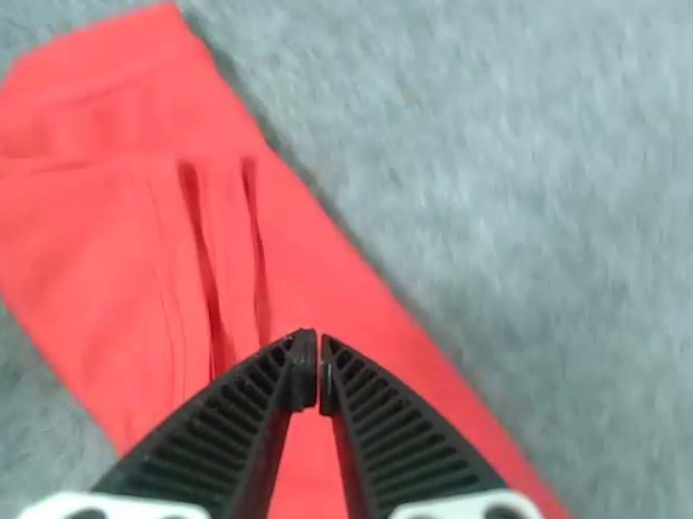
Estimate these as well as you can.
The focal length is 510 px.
Operator: What distance is the red shirt @ [114, 216] from the camera at? Round it.
Robot: 0.21 meters
Operator: From the viewpoint of this shot, is the surface at [403, 97] under 0.1 meters away? Write 1 for yes and 0 for no.
Robot: 0
Operator: Depth to the surface at [303, 505], please. Round it.
Robot: 0.22 meters
Operator: What distance is the surface at [662, 508] from the camera at? Round it.
Robot: 0.24 meters
Operator: Please estimate how far the surface at [662, 508] lies from the surface at [129, 227]. Round it.
Robot: 0.27 meters
Operator: Is the distance from the camera to the surface at [432, 420] smaller than the distance from the camera to the surface at [129, 227]? Write 1 for yes and 0 for no.
Robot: 1
Operator: Camera-to-surface at [416, 115] range? Round it.
Robot: 0.22 meters
